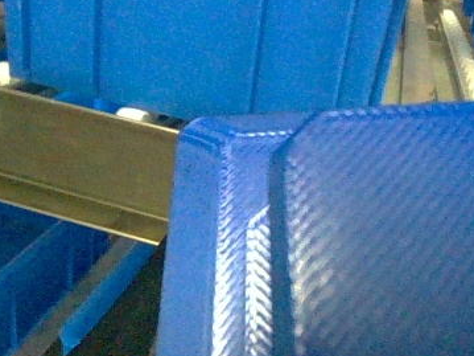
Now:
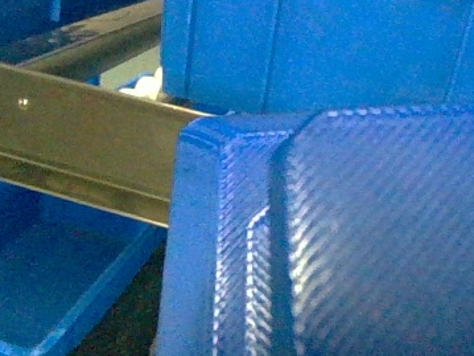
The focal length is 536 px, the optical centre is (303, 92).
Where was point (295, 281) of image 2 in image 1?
moved
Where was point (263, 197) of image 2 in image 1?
moved
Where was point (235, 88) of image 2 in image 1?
[68, 71]
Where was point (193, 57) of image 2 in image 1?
[29, 43]
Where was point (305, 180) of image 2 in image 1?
moved
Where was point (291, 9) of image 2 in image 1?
out of view
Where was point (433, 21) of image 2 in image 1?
[233, 5]
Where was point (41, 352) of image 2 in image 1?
out of view
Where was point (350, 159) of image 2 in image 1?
moved
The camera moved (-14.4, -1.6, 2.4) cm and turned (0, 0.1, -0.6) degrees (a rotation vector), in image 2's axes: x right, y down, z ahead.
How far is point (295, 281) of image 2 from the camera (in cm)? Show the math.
In image 1: it moved, so can't triangulate
Estimated depth ≈ 6.8 cm
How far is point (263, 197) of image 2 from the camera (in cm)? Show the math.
In image 1: it moved, so can't triangulate
Estimated depth ≈ 7.6 cm
